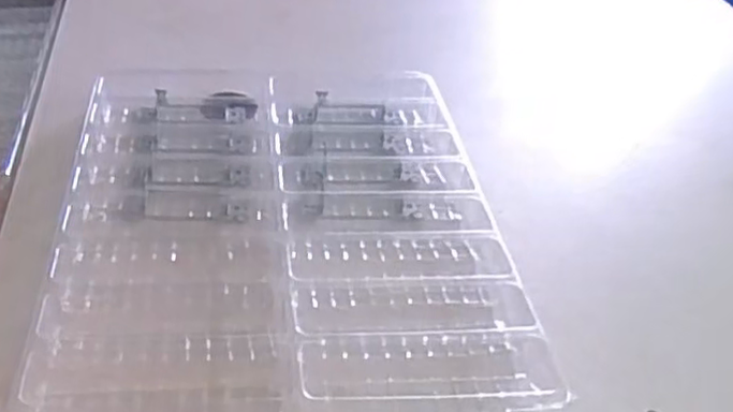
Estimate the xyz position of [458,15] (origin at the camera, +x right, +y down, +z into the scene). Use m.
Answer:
(0.114, -0.243, 0.985)

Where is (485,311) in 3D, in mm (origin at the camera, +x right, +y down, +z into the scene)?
(85, 79, 537)

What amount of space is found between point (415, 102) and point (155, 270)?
1.044ft

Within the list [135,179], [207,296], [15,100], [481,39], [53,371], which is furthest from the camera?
[481,39]

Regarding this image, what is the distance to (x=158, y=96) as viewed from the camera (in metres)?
0.703

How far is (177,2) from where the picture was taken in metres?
0.950

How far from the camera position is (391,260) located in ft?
1.902

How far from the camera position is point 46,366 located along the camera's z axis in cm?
45.2

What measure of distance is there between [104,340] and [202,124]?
27.4 centimetres

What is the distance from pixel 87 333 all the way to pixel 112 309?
0.088ft

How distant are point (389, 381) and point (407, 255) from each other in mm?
134

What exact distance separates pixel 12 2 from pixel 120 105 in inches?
12.11

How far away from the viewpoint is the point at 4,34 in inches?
33.48

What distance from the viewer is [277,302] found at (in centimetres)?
51.1

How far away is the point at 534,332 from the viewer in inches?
18.97

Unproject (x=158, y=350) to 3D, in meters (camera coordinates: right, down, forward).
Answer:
(-0.141, 0.097, 0.467)

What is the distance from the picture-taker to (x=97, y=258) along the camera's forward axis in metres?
0.543

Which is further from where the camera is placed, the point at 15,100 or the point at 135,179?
the point at 15,100

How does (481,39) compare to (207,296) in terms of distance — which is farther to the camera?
(481,39)

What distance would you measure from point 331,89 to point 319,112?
26 mm

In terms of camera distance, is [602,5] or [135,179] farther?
[602,5]

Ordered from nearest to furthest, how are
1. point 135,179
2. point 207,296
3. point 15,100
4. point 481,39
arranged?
point 207,296 → point 135,179 → point 15,100 → point 481,39

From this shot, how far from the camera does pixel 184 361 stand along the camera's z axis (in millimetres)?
464
